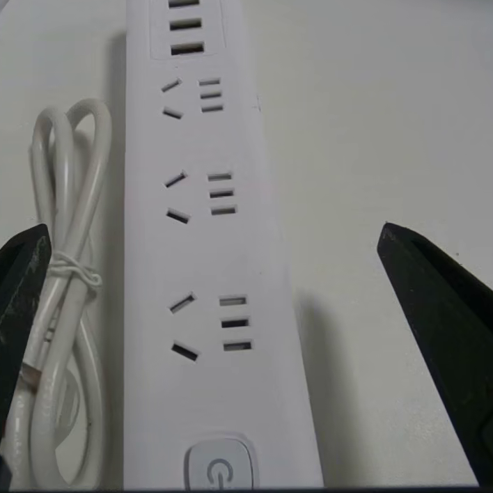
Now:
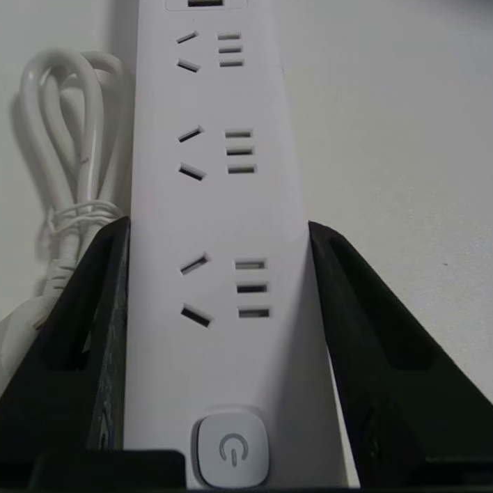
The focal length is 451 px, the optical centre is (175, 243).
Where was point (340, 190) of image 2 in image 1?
[328, 222]
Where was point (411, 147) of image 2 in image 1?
[391, 173]
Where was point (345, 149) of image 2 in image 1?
[330, 184]
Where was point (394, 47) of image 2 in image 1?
[368, 84]
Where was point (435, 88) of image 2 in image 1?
[410, 116]
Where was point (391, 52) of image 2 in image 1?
[366, 90]
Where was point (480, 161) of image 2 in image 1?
[457, 177]
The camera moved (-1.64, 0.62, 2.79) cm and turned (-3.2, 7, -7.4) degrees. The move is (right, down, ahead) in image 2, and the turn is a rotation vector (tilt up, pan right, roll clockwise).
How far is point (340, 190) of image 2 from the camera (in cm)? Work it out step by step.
Same point in image 1: (328, 222)
Lens distortion: small
Without the rotation = (328, 222) rotated by (3.2, -7, 7.4) degrees = (272, 214)
Parallax in x = 272 - 340 = -68 px
Pixels from centre = 272 - 175 = 97 px
Depth = (focal length · move right - pixels from centre · move ahead) / parallax = (451 · (-1.64) - 97 · 2.79) / (-68) = (-739.64 - 270.63) / (-68) = -1010.27 / (-68) = 14.9 cm
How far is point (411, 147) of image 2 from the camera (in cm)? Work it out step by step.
Same point in image 1: (391, 173)
Lens distortion: small
Without the rotation = (391, 173) rotated by (3.2, -7, 7.4) degrees = (337, 175)
Parallax in x = 337 - 411 = -74 px
Pixels from centre = 337 - 175 = 162 px
Depth = (focal length · move right - pixels from centre · move ahead) / parallax = (451 · (-1.64) - 162 · 2.79) / (-74) = (-739.64 - 451.98) / (-74) = -1191.62 / (-74) = 16.1 cm
